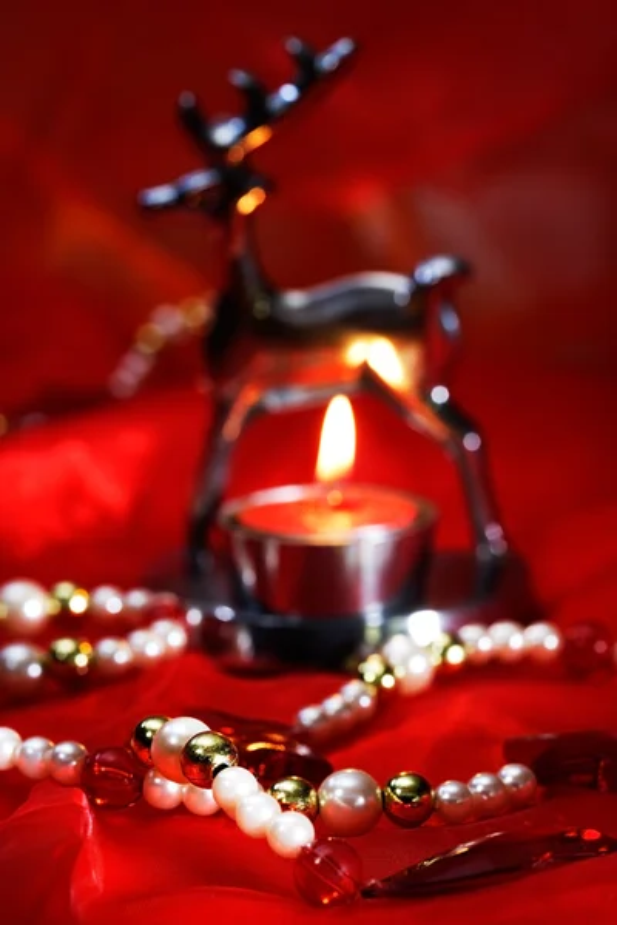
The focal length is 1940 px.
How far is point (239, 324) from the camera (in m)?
0.386
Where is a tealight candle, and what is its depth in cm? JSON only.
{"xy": [330, 538], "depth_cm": 36.2}
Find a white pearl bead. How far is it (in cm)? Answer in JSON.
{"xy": [349, 802], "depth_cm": 29.5}
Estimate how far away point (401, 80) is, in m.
0.479
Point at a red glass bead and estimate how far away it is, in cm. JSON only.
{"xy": [329, 873], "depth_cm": 27.9}
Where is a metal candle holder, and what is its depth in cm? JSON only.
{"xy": [312, 372], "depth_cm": 38.5}
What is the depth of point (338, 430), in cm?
38.2
